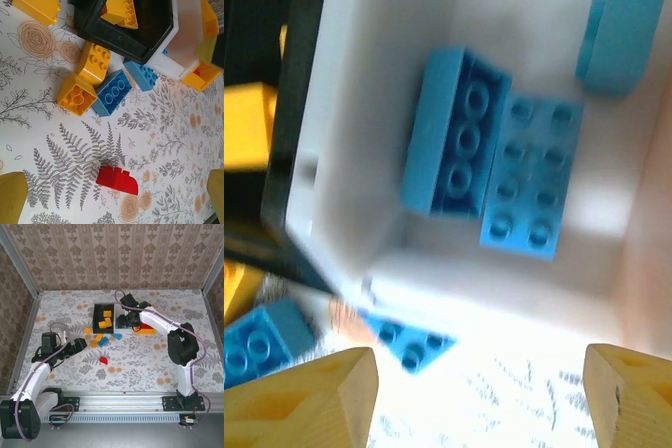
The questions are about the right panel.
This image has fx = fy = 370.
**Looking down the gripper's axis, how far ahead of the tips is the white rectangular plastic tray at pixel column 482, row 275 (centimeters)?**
6.7

